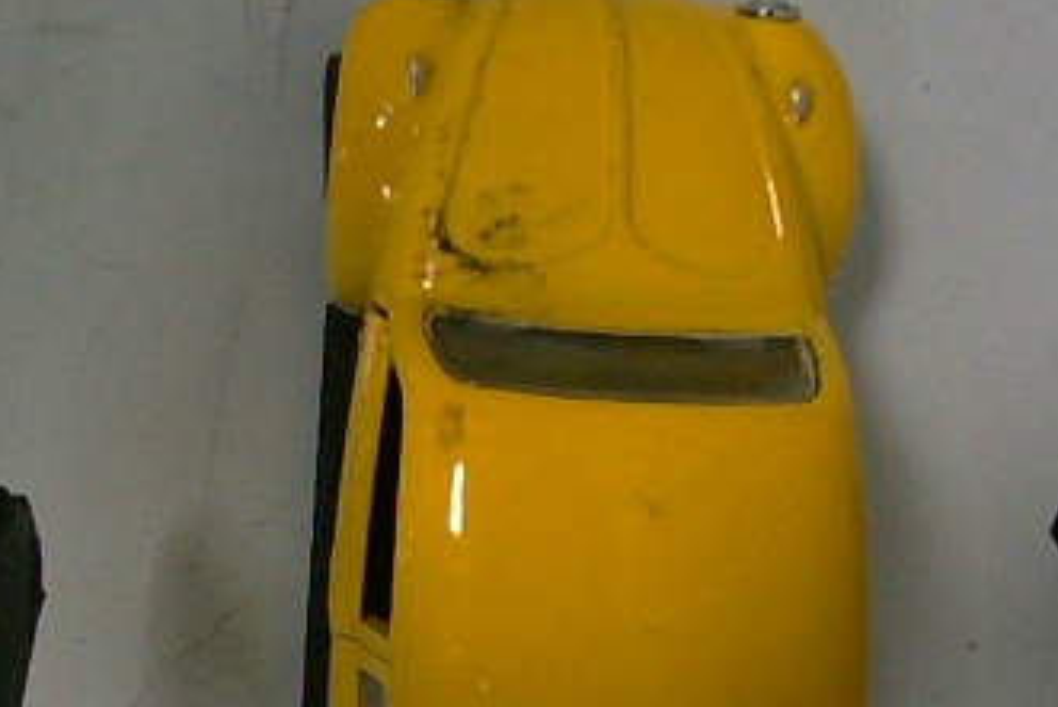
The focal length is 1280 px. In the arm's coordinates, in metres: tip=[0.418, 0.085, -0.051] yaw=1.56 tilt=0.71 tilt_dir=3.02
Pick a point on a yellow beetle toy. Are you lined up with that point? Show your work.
Yellow beetle toy: at (605, 519)
Where the gripper would land if it went straight down: (494, 499)
Offset right in the image ~ 0.007 m
Offset up in the image ~ -0.001 m
Image right, in the arm's axes = (cos(yaw), sin(yaw)) = (cos(1.56), sin(1.56)) = (0.011, 1.000)
Image up, in the arm's axes = (-sin(yaw), cos(yaw)) = (-1.000, 0.011)
Move = offset right * image right + offset up * image up = 0.007 * (0.011, 1.000) + (-0.001) * (-1.000, 0.011) = (0.001, 0.007) m
New position = tip + move = (0.418, 0.085) + (0.001, 0.007) = (0.419, 0.092) m
Length of the move = sqrt(0.001**2 + 0.007**2) = 0.007 m
Lined up (within 0.02 m)? 0.007 < 0.02, so yes
